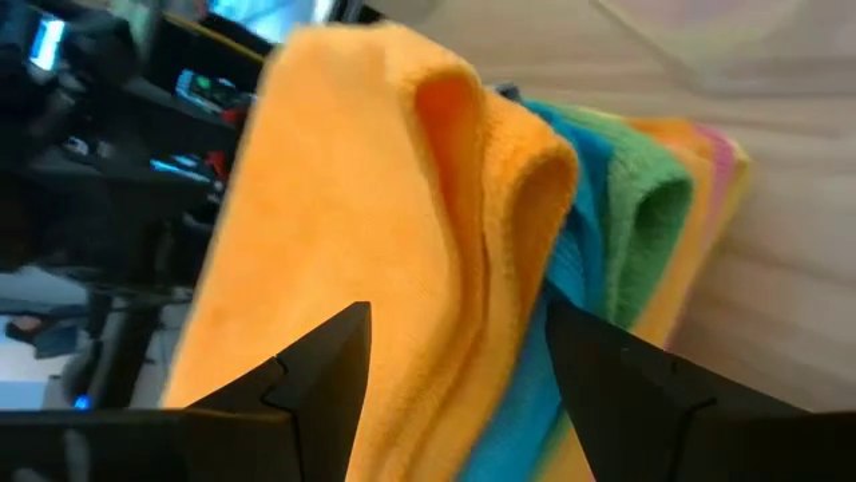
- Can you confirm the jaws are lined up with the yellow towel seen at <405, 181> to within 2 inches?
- Yep.
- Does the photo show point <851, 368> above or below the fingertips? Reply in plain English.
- Point <851, 368> appears below the fingertips in the photo.
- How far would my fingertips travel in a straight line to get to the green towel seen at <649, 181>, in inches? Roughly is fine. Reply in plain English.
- Around 2 inches to the green towel seen at <649, 181>.
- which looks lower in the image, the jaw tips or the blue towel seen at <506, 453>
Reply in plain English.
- The blue towel seen at <506, 453> is lower in the image.
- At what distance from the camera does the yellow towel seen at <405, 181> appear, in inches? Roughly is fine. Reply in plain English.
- 5 inches from the camera.
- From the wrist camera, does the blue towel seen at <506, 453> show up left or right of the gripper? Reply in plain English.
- Right, as far as I can tell.
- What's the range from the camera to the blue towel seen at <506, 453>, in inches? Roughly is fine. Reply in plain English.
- Depth: 5 inches.
